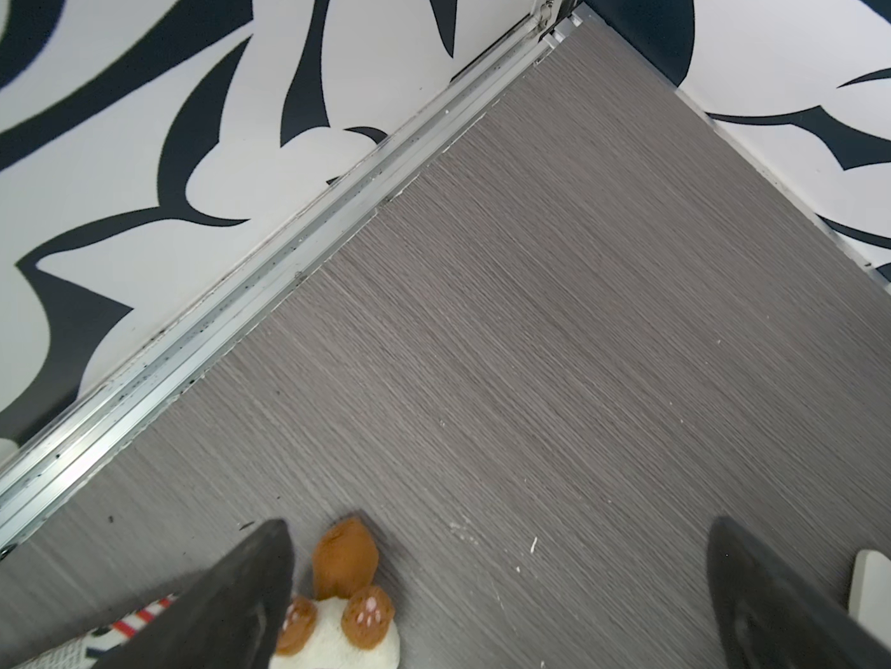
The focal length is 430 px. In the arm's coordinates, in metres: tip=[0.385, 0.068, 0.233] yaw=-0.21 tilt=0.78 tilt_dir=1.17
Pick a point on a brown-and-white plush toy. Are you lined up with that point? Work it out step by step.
Brown-and-white plush toy: at (339, 631)
Spot straight below the gripper: (436, 473)
Error right in the picture ~ -0.054 m
Error up in the picture ~ -0.075 m
Picture right, in the arm's axes = (cos(yaw), sin(yaw)) = (cos(-0.21), sin(-0.21)) = (0.978, -0.208)
Picture up, in the arm's axes = (-sin(yaw), cos(yaw)) = (0.208, 0.978)
Move = error right * picture right + error up * picture up = -0.054 * (0.978, -0.208) + (-0.075) * (0.208, 0.978) = (-0.068, -0.062) m
New position = tip + move = (0.385, 0.068) + (-0.068, -0.062) = (0.317, 0.006) m
Length of the move = sqrt((-0.068)**2 + (-0.062)**2) = 0.092 m
Lined up (within 0.02 m)? 0.092 >= 0.02, so no
